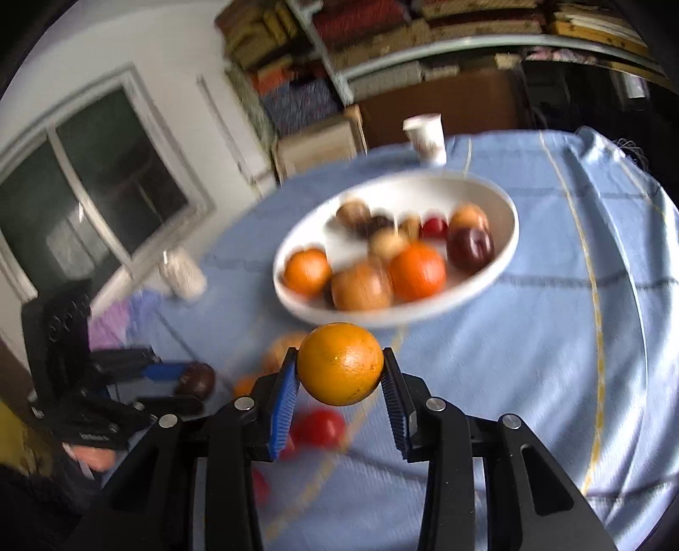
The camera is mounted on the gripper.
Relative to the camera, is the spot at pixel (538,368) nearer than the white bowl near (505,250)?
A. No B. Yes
B.
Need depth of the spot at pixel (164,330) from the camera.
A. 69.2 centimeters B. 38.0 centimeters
B.
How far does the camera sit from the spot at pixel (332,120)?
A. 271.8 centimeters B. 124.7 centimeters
B.
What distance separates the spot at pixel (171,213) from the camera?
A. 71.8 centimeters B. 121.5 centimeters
B.
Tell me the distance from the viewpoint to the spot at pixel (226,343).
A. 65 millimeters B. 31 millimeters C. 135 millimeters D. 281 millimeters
D.
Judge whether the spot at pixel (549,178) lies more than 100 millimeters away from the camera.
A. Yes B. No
A.
